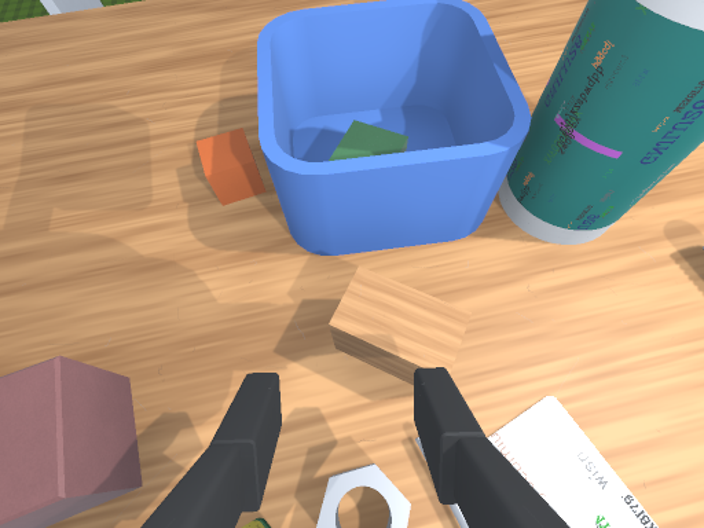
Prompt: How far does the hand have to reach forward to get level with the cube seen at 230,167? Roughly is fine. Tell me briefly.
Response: 0.10 meters forward.

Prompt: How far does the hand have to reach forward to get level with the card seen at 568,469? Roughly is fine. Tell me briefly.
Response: 0.03 meters forward.

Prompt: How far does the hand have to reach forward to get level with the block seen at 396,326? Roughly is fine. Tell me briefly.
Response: 0.03 meters forward.

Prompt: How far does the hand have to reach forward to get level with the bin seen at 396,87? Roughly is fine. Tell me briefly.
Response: 0.15 meters forward.

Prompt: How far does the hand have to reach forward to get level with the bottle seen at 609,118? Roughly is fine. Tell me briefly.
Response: 0.04 meters forward.

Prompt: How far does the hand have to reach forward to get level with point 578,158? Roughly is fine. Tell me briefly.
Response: 0.05 meters forward.

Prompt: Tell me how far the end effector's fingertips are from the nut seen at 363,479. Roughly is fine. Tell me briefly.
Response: 0.05 meters.

